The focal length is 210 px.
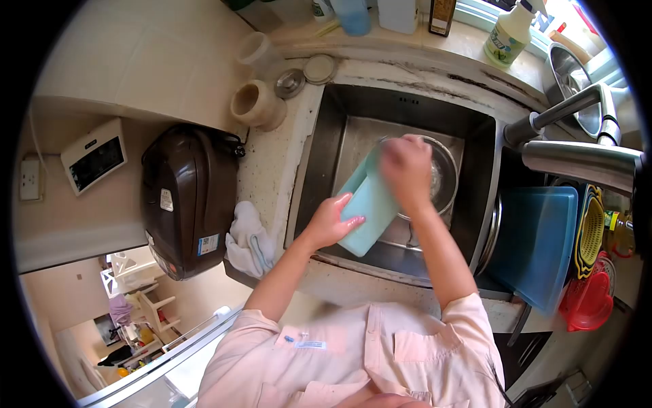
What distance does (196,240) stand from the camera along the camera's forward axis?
357 millimetres

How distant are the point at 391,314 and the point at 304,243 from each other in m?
0.210

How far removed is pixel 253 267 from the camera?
45.1 centimetres

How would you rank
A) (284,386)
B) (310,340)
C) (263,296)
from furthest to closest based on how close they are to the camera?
(263,296), (310,340), (284,386)

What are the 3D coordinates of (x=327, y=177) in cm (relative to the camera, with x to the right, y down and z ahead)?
(-0.9, -8.9, 60.9)

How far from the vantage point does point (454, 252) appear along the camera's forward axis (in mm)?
296

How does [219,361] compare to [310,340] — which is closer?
[219,361]

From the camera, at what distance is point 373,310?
36.4cm

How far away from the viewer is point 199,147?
1.130ft

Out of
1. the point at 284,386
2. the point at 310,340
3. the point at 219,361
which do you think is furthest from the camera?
the point at 310,340

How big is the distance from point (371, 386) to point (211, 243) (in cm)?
41.3

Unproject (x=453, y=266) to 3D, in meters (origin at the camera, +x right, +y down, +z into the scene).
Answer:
(0.201, 0.095, 0.287)

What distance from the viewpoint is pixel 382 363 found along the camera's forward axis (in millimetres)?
215

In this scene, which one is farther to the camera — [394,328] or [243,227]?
[243,227]

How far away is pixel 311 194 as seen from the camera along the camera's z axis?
0.512 m

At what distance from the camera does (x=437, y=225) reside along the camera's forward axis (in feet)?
1.008

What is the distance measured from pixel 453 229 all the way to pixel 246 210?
0.579 m

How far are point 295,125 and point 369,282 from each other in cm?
39.3

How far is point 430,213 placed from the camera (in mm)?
312

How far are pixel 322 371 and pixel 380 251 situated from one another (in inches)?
18.45

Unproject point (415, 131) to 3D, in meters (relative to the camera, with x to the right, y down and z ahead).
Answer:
(0.270, -0.243, 0.591)

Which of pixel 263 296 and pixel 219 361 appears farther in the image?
pixel 263 296

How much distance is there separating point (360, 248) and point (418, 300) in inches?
7.68
